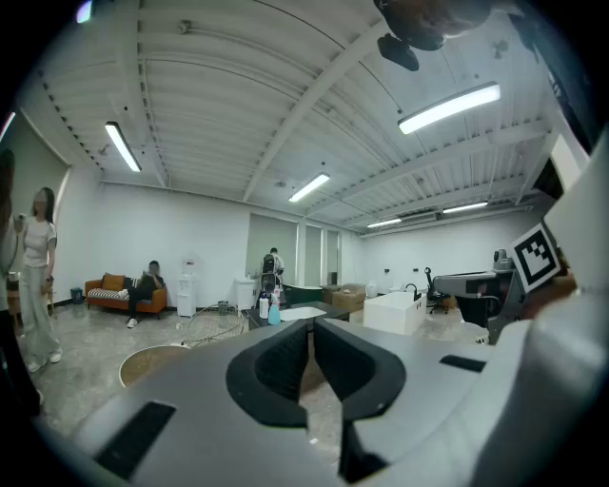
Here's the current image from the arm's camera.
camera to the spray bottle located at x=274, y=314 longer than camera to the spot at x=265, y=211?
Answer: No
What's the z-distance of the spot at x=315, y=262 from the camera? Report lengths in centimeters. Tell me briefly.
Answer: The depth of the spot at x=315, y=262 is 469.7 centimeters.
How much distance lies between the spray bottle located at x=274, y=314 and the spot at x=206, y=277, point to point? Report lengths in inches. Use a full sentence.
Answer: The real-world distance between the spray bottle located at x=274, y=314 and the spot at x=206, y=277 is approximately 110.5 inches.
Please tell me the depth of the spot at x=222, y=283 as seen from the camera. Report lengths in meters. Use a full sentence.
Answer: In this image, the depth of the spot at x=222, y=283 is roughly 2.976 meters.
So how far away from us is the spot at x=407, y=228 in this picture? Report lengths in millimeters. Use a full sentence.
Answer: From where the picture was taken, the spot at x=407, y=228 is about 4299 millimeters away.
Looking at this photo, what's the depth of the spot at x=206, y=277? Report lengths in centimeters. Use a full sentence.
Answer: Measured from the camera, the spot at x=206, y=277 is 280.2 centimeters away.
